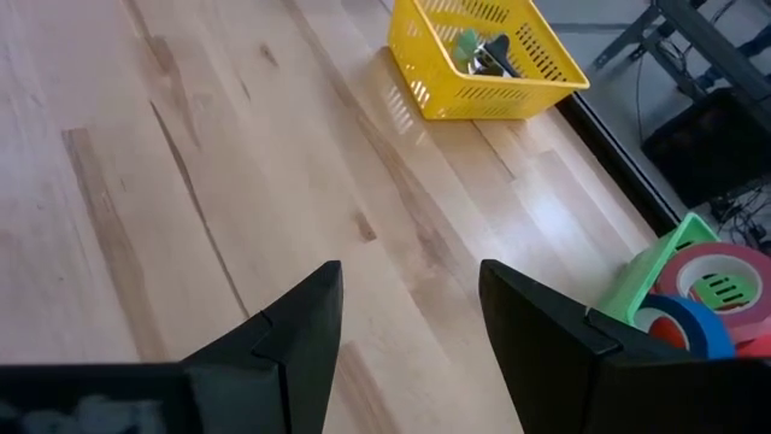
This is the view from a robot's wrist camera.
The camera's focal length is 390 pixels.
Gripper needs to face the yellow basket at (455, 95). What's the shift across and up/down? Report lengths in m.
right by 0.042, up by 0.037

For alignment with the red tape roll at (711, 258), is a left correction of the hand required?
No.

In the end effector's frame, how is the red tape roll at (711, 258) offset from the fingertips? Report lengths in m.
right by 0.215, down by 0.066, forward by 0.143

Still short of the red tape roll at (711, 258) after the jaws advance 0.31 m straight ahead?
No.

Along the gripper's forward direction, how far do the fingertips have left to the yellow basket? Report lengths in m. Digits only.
0.198

